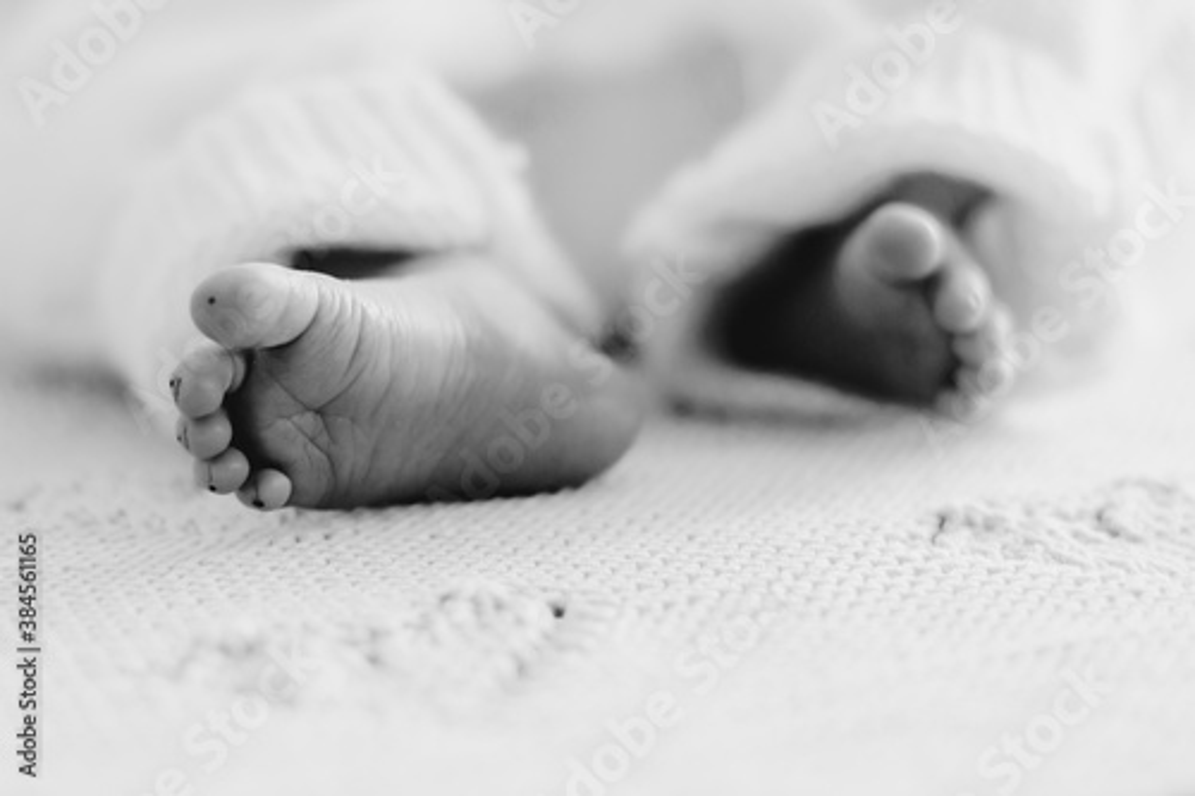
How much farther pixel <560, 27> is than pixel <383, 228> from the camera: 6.1 centimeters.
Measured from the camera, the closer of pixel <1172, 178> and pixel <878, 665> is pixel <878, 665>.
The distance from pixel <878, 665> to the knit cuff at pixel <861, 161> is 10.3 centimeters.
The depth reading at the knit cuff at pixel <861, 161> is 30.8 centimeters.
